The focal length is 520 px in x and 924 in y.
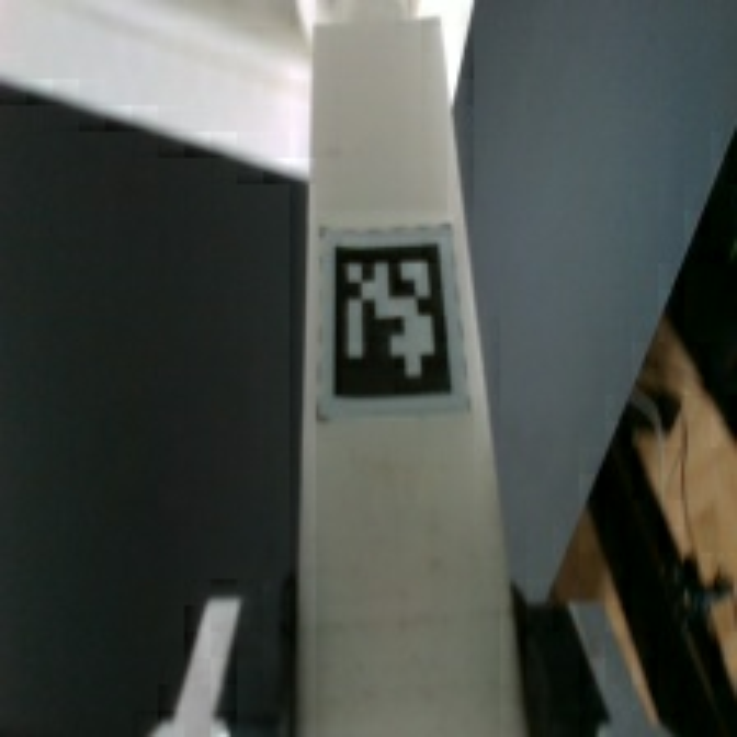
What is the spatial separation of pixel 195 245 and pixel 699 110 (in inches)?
9.91

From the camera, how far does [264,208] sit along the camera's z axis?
0.253 meters

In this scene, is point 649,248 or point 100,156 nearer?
point 100,156

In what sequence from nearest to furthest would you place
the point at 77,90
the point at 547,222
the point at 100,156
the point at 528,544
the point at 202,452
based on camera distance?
the point at 77,90 → the point at 100,156 → the point at 547,222 → the point at 202,452 → the point at 528,544

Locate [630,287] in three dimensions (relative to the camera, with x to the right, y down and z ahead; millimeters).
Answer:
(143, -24, 292)

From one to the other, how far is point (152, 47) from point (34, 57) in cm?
4.2

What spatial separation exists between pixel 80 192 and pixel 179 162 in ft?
0.153

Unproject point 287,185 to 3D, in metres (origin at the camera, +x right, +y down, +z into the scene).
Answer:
(-0.041, -0.048, 0.250)

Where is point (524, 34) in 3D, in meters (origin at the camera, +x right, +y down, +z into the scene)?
(0.068, -0.084, 0.236)

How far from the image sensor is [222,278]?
10.42 inches

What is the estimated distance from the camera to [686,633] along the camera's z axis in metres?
0.554

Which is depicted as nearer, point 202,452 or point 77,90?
point 77,90

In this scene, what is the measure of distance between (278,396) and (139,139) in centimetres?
10.3

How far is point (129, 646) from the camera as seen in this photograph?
357 mm

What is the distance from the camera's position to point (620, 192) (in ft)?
0.885

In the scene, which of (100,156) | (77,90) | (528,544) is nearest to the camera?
(77,90)

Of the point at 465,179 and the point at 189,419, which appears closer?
the point at 465,179

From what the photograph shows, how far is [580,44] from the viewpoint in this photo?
24.0cm

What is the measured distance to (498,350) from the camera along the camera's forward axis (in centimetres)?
29.8

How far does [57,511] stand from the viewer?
30.9cm

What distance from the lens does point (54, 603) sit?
33.6 cm

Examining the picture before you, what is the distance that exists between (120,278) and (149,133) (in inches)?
1.92
